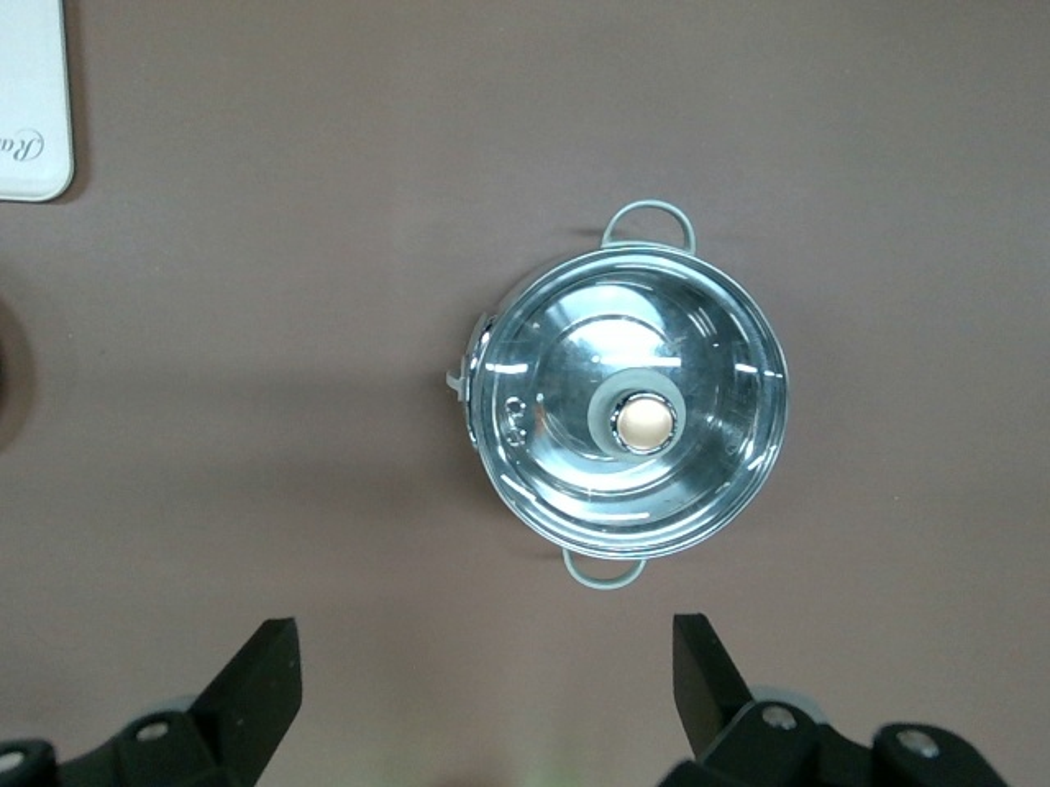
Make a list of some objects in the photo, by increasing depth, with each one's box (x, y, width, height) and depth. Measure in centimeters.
white plastic object: [614, 394, 60, 60], 43.1 cm
glass lid pot: [450, 200, 338, 389], 43.4 cm

